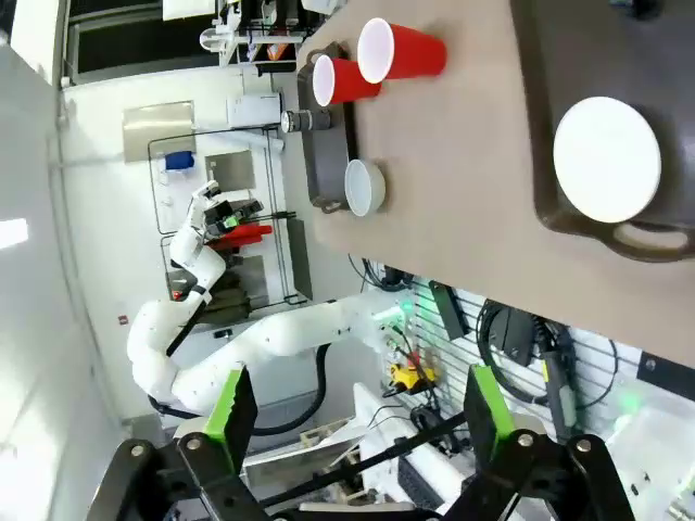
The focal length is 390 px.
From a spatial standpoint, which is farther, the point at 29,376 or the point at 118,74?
the point at 118,74

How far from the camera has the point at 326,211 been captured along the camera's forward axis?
101.8cm

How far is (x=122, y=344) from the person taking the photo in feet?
11.853

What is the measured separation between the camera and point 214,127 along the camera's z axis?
3627mm

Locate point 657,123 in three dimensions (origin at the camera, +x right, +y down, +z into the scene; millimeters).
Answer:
(284, -136, 270)

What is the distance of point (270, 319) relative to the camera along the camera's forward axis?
3.073 feet

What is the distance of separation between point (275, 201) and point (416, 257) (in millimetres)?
3554

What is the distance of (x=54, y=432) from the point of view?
2.083m

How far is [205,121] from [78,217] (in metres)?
1.608

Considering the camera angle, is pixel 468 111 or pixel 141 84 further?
pixel 141 84

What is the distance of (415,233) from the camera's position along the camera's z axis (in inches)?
27.32

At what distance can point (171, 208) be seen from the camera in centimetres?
360.4

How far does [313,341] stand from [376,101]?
0.575m

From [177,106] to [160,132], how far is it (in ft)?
1.029

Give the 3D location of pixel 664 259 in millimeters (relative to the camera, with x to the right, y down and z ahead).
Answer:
(271, -8, 268)

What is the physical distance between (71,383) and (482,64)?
11.760 feet

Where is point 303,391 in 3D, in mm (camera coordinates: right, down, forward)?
(-608, 1503, 4666)

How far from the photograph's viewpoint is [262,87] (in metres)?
3.744

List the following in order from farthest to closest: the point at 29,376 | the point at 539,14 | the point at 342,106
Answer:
the point at 29,376 → the point at 342,106 → the point at 539,14

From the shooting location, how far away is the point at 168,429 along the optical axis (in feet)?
12.869

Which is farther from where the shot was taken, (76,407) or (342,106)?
(76,407)

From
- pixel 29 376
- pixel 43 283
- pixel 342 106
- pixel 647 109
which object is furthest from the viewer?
pixel 43 283

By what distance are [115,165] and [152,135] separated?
1.553 ft
